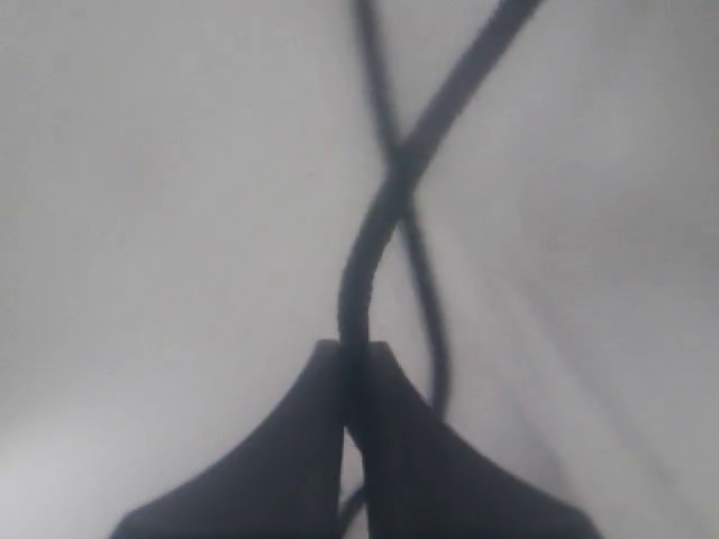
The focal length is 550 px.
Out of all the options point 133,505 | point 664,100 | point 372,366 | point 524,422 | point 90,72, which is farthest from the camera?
point 133,505

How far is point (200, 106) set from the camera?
24.9cm

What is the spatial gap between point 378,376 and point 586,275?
107mm

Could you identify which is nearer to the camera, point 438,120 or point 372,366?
point 372,366

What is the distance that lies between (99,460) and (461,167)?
329mm

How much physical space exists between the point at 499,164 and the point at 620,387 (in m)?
0.082

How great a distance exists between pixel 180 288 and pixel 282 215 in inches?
3.33

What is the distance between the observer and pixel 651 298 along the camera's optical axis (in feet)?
0.558

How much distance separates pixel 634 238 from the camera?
0.169 meters

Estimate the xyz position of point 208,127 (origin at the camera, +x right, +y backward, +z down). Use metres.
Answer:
(-0.067, -0.249, -0.053)

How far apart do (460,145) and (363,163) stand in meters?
0.039

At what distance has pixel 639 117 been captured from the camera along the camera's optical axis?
16.1cm

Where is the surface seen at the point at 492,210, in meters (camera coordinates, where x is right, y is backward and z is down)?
(0.046, -0.189, -0.012)

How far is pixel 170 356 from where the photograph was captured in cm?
30.6

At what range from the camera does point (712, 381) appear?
166 millimetres

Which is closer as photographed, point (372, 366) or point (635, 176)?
point (372, 366)

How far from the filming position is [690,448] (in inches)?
6.85

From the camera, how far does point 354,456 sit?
0.108m

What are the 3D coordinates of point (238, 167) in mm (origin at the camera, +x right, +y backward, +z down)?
(-53, -245, -34)

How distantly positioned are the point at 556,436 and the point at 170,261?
0.652ft

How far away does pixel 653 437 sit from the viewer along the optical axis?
0.587ft

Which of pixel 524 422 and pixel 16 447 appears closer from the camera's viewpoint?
pixel 524 422

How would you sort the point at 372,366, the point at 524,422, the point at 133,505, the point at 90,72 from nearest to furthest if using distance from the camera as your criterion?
the point at 372,366 → the point at 524,422 → the point at 90,72 → the point at 133,505
